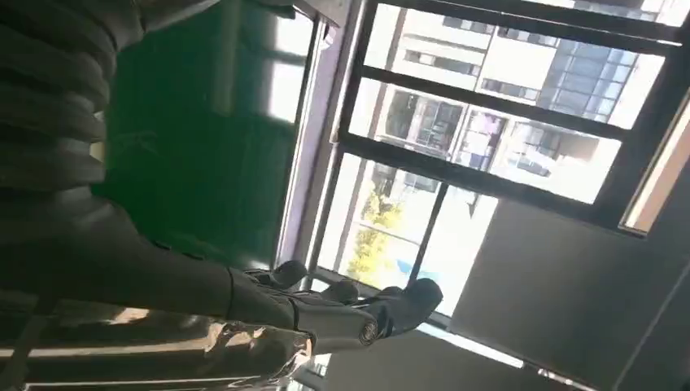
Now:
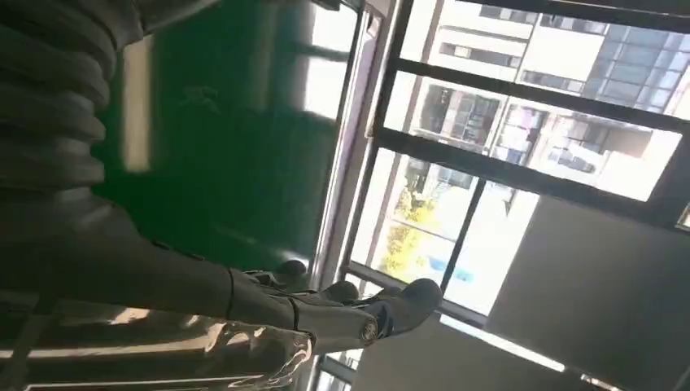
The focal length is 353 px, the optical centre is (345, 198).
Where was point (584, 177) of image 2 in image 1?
[539, 182]
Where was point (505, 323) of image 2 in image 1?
[469, 324]
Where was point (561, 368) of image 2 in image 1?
[520, 364]
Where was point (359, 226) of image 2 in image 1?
[325, 231]
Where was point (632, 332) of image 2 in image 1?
[584, 327]
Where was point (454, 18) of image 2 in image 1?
[417, 27]
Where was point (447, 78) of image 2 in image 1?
[411, 85]
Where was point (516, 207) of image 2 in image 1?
[479, 209]
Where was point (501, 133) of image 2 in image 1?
[464, 139]
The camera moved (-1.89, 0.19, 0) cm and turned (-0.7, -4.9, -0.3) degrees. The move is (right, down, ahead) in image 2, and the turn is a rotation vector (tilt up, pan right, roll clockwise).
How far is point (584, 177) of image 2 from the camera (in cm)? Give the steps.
Match in image 1: (539, 182)
Lens distortion: small
With the camera's turn undone = (539, 182) rotated by (0.7, 4.9, 0.3) degrees = (581, 178)
Shift in x = 581 - 584 = -3 px, too small to triangulate
Estimated depth ~ 194.2 cm
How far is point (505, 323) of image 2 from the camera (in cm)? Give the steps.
Match in image 1: (469, 324)
Lens distortion: small
With the camera's turn undone = (469, 324) rotated by (0.7, 4.9, 0.3) degrees = (503, 324)
Shift in x = 503 - 505 = -2 px, too small to triangulate
Estimated depth ~ 218.1 cm
